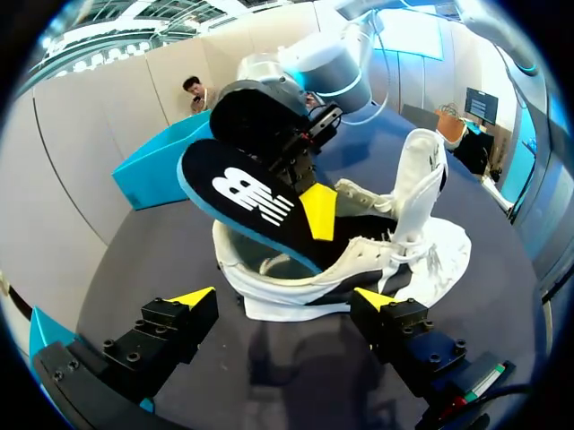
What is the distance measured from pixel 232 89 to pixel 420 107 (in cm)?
211.0

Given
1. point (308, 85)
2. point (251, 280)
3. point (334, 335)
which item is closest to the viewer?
point (251, 280)

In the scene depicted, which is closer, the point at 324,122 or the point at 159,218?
the point at 324,122

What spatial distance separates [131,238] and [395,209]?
0.511 metres

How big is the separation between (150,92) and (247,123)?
2.358m

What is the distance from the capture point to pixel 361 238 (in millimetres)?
117

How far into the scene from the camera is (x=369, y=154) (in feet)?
1.340

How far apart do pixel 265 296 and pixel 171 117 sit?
251.7 centimetres

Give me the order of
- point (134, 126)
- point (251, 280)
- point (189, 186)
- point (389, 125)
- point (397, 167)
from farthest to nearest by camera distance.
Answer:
1. point (134, 126)
2. point (389, 125)
3. point (397, 167)
4. point (251, 280)
5. point (189, 186)

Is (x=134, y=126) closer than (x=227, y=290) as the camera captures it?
No

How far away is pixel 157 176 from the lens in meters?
0.356

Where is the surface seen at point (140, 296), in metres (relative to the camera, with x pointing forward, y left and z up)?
(0.232, 0.245, -0.129)

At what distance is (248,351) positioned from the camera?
0.547 ft

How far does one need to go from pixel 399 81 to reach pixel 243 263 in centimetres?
227.8

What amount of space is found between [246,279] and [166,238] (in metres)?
0.271

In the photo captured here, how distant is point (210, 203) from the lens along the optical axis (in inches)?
3.37

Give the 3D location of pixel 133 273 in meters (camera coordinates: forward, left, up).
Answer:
(0.269, 0.294, -0.104)

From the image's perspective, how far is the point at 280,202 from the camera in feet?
0.415

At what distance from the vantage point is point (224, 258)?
5.73 inches

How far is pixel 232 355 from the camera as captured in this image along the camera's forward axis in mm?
165

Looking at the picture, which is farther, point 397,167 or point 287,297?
point 397,167

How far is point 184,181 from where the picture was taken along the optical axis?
83 millimetres

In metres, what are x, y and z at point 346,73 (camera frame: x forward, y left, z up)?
(0.198, -0.086, 0.205)
